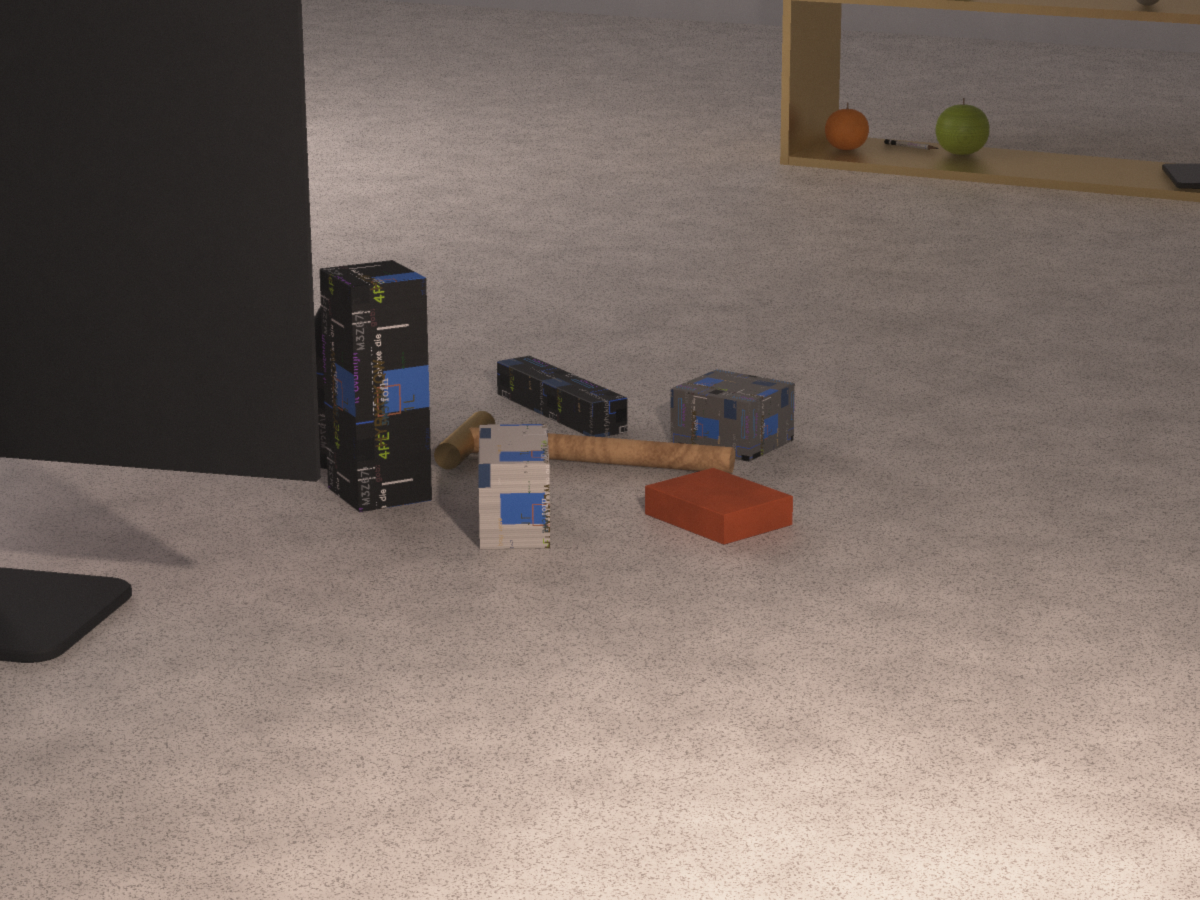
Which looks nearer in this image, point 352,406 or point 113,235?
point 113,235

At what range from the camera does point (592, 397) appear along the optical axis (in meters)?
2.463

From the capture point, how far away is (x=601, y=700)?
1833 mm

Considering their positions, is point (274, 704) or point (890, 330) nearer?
point (274, 704)

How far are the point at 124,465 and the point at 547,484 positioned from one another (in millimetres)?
385

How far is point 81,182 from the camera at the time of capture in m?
1.863

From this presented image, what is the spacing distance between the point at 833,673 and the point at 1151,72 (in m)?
3.026

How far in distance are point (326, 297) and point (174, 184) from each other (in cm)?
40.6

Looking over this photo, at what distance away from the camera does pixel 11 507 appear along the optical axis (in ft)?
7.421

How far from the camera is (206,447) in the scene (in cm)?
190.3

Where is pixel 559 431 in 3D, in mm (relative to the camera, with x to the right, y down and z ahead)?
(-41, -19, 2480)

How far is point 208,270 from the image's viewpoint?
1.859 metres

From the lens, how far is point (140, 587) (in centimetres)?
206.3

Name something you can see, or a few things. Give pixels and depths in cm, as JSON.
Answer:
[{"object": "box", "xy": [719, 505], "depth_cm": 217.2}]

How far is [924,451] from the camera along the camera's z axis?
241.1 cm

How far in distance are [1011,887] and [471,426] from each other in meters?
0.986

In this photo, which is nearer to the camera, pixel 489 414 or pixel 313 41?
pixel 489 414

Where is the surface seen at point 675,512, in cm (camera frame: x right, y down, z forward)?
(6.7, 5.5, 220.0)
